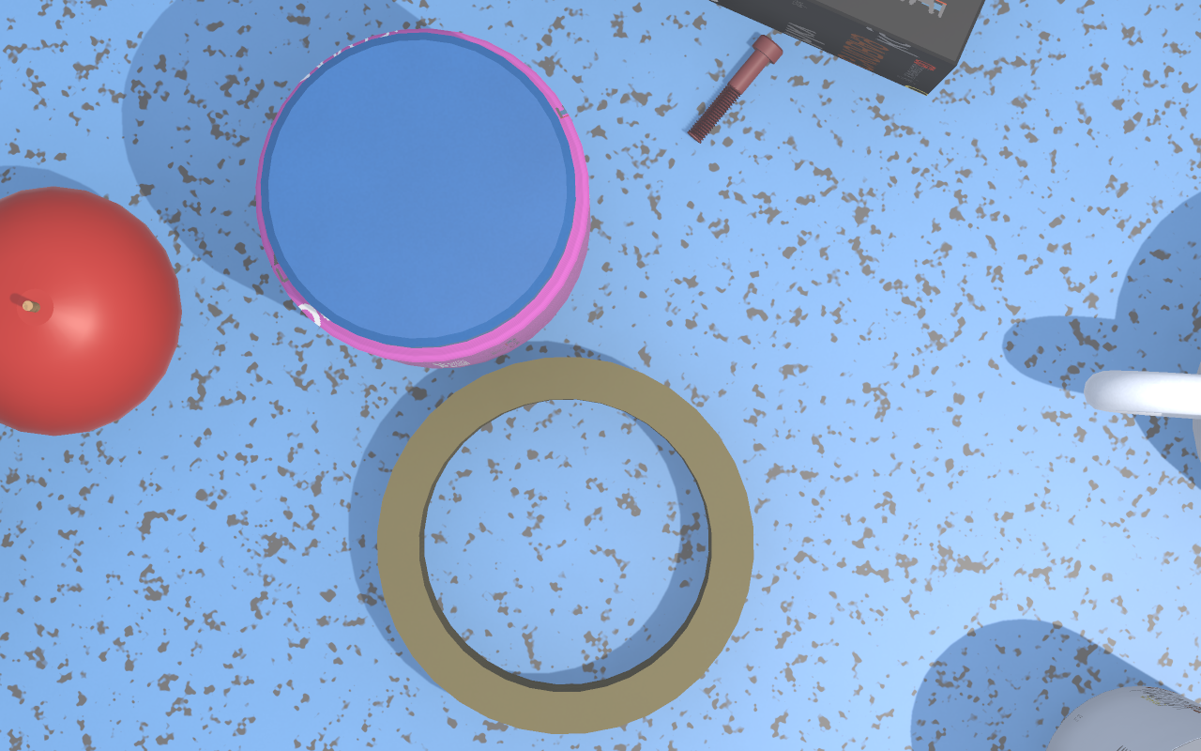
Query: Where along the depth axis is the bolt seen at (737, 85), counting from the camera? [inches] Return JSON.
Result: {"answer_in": 32.7}
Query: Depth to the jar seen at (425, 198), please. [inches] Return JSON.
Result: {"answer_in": 28.5}
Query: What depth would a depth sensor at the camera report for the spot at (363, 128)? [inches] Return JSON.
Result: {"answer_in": 28.5}
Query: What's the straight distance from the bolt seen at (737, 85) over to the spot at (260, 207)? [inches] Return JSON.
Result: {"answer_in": 5.9}
